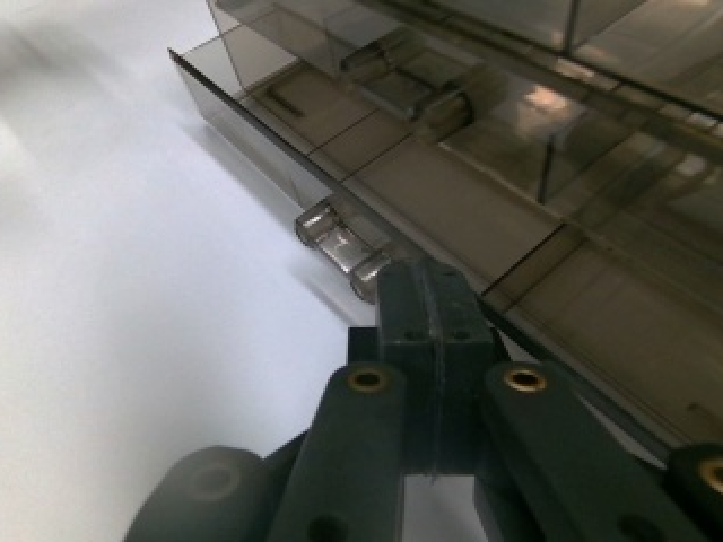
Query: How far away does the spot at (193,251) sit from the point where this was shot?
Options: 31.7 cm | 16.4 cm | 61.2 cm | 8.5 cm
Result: 16.4 cm
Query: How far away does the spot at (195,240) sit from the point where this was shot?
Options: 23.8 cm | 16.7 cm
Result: 16.7 cm
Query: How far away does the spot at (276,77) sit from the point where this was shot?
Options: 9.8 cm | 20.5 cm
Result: 20.5 cm
